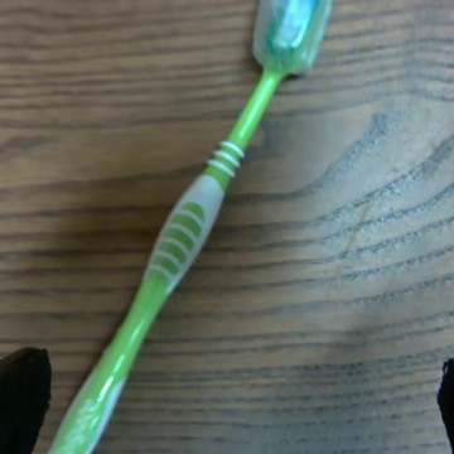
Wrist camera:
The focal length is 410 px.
1. how much the gripper must go left-right, up-down and front-back for touching the toothbrush @ (290, 19)? Roughly is fine.
1 cm right, then 7 cm up, then 6 cm forward
